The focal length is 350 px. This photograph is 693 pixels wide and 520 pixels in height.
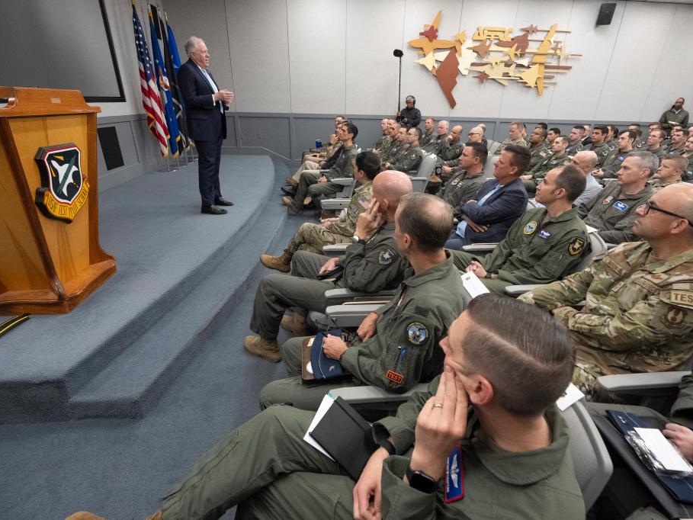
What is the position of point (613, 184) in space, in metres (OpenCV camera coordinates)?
(2.17, -0.61, 2.81)

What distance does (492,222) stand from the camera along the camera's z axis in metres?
2.42

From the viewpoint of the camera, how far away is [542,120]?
701 cm

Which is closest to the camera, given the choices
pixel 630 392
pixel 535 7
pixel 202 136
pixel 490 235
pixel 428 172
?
pixel 630 392

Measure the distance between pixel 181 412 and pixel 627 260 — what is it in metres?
1.99

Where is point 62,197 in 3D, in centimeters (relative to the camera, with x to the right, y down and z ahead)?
(-129, -28, 161)

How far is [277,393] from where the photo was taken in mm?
1280

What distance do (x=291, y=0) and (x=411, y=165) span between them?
4.18 metres

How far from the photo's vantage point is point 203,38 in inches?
240

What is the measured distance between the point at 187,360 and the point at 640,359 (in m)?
1.98

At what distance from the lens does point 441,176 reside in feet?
14.6

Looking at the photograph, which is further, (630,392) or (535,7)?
(535,7)

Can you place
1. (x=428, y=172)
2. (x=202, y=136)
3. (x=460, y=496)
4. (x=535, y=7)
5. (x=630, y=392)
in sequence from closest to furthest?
(x=460, y=496) < (x=630, y=392) < (x=202, y=136) < (x=428, y=172) < (x=535, y=7)

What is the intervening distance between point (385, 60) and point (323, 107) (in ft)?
4.63

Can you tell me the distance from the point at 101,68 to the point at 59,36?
61 centimetres

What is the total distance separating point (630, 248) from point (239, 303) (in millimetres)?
2186

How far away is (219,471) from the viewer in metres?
0.94

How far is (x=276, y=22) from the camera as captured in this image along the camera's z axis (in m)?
6.14

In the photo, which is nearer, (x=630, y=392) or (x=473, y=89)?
(x=630, y=392)

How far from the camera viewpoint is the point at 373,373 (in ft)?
3.57

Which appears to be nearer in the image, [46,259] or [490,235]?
[46,259]

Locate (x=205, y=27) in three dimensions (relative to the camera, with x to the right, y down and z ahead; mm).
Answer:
(-2411, -3982, 6039)

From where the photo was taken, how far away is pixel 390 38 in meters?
6.33
